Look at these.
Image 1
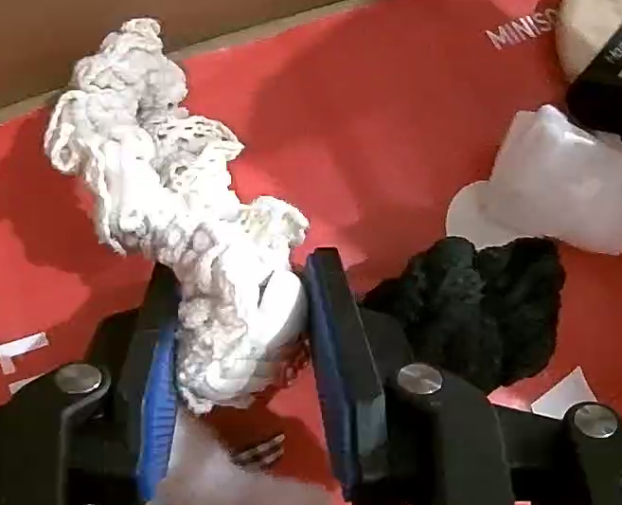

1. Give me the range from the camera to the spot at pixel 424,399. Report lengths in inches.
approx. 3.2 in
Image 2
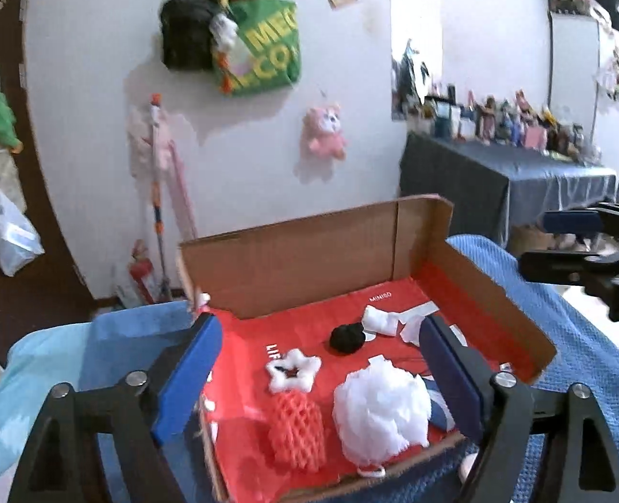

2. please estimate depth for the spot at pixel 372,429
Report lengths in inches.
approx. 8.4 in
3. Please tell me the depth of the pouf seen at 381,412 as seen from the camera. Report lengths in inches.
approx. 8.6 in
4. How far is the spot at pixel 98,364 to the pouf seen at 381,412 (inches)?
approx. 14.8 in
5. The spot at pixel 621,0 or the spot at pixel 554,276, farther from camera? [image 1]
the spot at pixel 621,0
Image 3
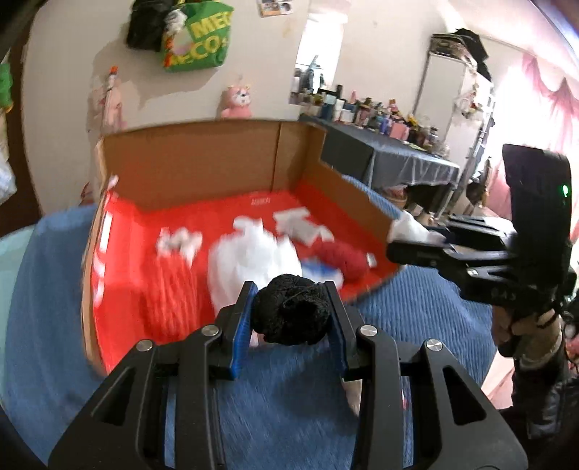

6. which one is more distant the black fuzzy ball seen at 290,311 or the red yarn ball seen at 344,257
the red yarn ball
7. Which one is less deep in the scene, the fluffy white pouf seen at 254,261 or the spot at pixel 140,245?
the fluffy white pouf seen at 254,261
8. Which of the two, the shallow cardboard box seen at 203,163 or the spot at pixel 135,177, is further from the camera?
the shallow cardboard box seen at 203,163
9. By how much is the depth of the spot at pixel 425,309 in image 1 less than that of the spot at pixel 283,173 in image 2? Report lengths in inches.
47.2 in
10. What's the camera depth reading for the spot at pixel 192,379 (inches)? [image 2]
approx. 3.6 in
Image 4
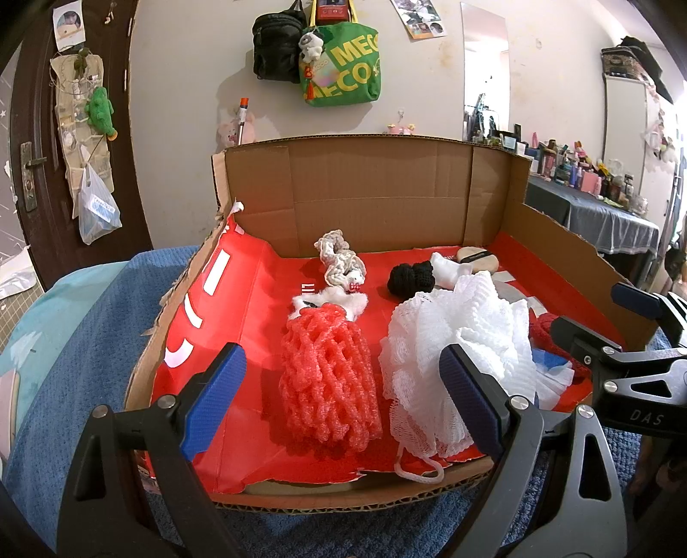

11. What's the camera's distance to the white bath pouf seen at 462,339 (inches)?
approx. 4.4 in
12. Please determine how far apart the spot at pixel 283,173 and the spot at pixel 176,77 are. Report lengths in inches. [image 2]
approx. 25.7 in
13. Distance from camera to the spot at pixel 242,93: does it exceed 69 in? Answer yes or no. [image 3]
no
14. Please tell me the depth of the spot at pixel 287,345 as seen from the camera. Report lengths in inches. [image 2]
approx. 14.4 in
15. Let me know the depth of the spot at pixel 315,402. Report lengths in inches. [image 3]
approx. 6.2 in
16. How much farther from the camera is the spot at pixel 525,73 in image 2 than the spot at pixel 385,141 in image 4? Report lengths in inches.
39.5 in
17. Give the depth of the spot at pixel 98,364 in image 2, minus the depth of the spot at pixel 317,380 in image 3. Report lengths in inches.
5.8 in
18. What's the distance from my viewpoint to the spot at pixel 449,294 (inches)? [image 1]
approx. 4.5 in
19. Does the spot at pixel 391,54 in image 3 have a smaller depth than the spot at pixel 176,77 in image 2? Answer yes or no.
no
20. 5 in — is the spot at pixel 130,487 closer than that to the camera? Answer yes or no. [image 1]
yes
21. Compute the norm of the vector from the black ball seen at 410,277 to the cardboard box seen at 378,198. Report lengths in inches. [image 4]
approx. 4.3 in
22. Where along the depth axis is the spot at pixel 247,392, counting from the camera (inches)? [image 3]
approx. 6.1 in
